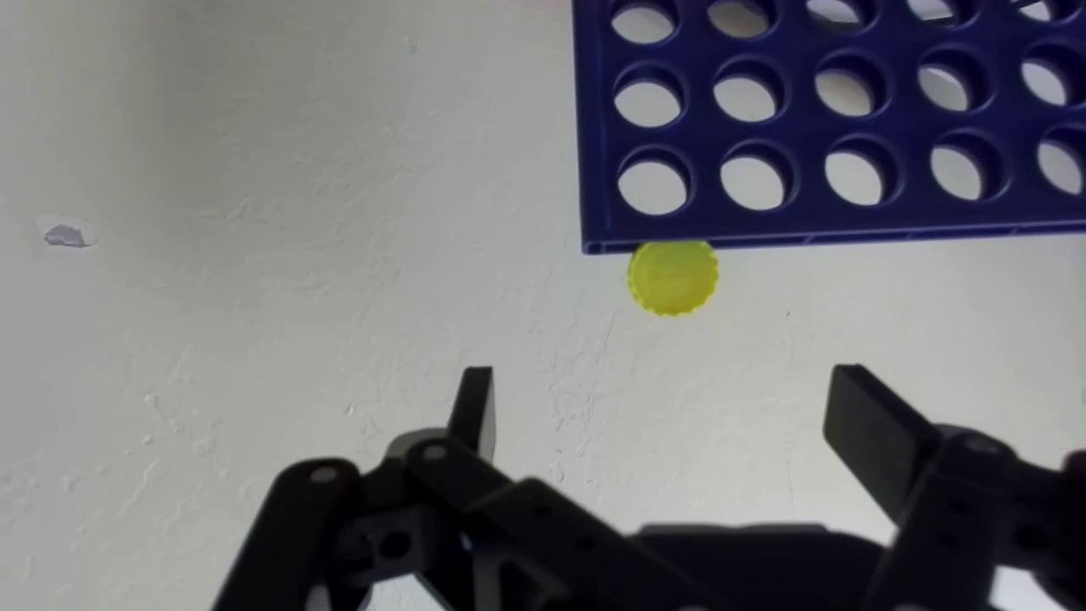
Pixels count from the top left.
### What would you say the width of the yellow disc at (673, 278) is?
around 3.1 centimeters

### Find the distance between the rack at (797, 227) and the camera.
around 20.4 centimeters

